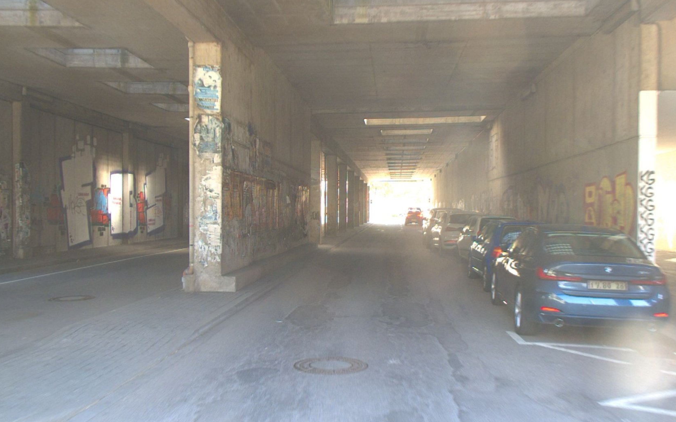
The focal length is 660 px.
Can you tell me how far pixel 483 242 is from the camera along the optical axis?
1458cm

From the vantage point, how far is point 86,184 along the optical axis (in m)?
25.0

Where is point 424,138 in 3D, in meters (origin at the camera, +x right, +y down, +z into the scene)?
(4.62, -3.67, 35.16)

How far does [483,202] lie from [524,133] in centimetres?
962

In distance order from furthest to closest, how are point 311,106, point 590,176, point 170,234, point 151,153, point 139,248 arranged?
point 170,234 → point 151,153 → point 139,248 → point 311,106 → point 590,176

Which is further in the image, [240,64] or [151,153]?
[151,153]

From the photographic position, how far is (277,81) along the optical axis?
17086 millimetres

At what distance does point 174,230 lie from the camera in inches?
1365

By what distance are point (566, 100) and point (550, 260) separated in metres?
8.65

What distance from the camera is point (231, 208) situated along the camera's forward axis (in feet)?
40.3

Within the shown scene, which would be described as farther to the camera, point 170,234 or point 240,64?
point 170,234

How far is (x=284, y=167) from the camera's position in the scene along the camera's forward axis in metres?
18.2

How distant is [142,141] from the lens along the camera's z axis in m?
30.4

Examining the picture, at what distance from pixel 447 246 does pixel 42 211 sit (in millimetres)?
13384

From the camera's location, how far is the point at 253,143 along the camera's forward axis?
14.3 m

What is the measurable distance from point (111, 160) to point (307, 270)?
13.6m

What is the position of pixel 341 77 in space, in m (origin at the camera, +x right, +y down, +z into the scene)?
(0.09, -3.62, 18.78)

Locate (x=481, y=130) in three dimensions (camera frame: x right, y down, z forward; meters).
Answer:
(6.68, -3.55, 30.35)

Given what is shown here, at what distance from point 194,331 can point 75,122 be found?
60.3 ft

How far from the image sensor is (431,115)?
25108 mm

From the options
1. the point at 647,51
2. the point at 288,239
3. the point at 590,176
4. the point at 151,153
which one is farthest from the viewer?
the point at 151,153

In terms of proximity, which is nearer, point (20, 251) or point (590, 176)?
point (590, 176)

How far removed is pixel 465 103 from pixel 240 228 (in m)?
13.2
